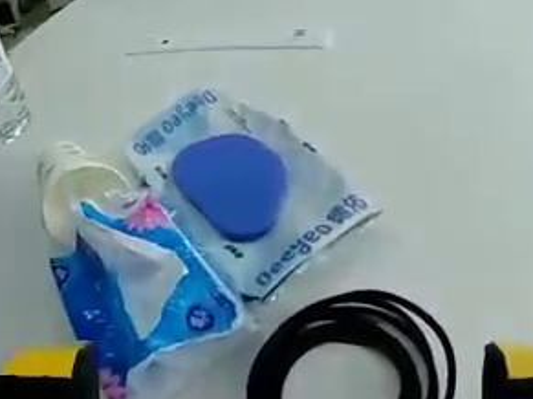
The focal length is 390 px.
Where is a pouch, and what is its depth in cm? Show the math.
Location: (246, 189)
Edges: (202, 214), (268, 148)
Size in pixels = √((268 - 202)² + (214 - 148)²) = 93 px
Actual size ≈ 7.5 cm
Distance from the camera = focal length × actual size / size in pixels = 390 × 7.5 / 93 = 31.5 cm
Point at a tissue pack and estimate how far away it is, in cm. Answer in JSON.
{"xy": [145, 291], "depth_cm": 18.7}
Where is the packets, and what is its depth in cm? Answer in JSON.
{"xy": [262, 262], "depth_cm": 24.7}
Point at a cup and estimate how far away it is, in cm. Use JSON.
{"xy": [76, 185], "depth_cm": 26.0}
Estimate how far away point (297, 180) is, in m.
0.295
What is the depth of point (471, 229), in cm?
26.1
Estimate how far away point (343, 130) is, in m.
0.353
